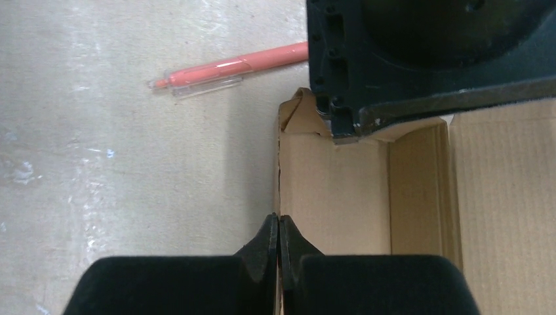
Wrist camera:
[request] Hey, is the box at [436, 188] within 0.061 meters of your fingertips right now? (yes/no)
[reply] No
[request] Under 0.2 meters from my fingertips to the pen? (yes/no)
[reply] Yes
